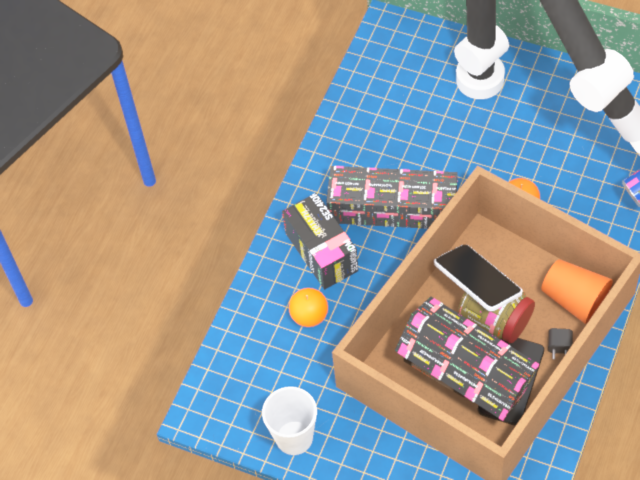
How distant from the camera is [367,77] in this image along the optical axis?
264.2 centimetres

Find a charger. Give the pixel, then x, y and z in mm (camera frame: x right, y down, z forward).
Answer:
(559, 341), at (371, 157, 2321)

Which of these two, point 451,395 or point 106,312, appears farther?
point 106,312

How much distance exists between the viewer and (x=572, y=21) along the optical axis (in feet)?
7.11

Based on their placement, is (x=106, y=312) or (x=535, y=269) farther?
(x=106, y=312)

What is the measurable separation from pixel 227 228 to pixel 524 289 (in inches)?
38.32

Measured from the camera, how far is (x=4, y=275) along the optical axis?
3187mm

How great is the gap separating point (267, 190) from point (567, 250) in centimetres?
101.2

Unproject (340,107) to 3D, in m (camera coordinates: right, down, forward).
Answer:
(0.036, -0.231, 2.612)

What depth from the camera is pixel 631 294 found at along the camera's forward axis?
236.3cm

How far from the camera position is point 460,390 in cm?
222.4

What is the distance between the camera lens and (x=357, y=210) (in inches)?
96.32

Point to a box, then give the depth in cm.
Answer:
(466, 357), 219.7 cm

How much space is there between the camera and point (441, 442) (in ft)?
7.34

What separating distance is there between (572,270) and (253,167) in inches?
44.08

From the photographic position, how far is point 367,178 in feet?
8.05

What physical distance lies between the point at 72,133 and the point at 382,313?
1.29 meters

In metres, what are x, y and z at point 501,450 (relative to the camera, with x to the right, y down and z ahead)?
(0.259, 0.300, 2.136)
